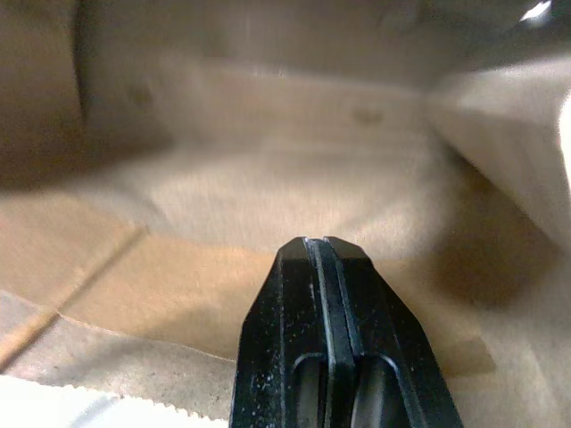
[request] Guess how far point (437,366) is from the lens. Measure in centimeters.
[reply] Around 5.9 centimeters
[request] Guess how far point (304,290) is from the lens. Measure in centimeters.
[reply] Around 6.9 centimeters
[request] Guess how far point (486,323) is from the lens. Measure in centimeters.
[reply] Around 9.6 centimeters
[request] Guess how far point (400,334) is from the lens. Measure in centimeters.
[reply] Around 6.2 centimeters
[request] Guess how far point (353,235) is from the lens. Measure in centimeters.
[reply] Around 12.7 centimeters
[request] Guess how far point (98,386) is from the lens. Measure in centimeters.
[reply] Around 7.9 centimeters
